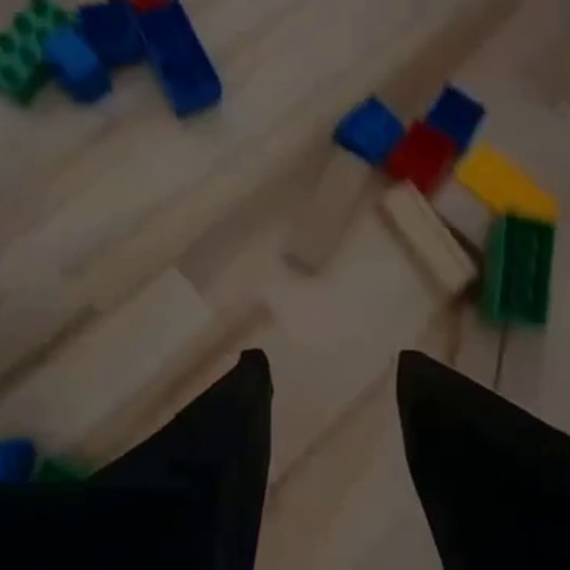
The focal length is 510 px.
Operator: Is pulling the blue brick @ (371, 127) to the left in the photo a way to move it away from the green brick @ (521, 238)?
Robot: Yes
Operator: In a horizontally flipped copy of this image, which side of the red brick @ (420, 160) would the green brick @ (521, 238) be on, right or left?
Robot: Left
